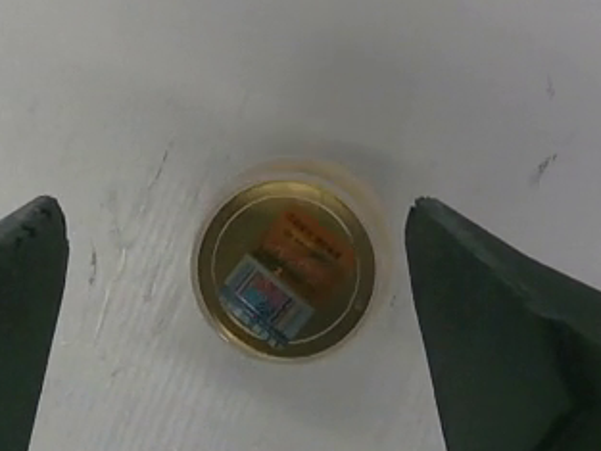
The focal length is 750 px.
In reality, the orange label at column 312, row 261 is 1.7cm wide.
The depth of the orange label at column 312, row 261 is 15.2cm.
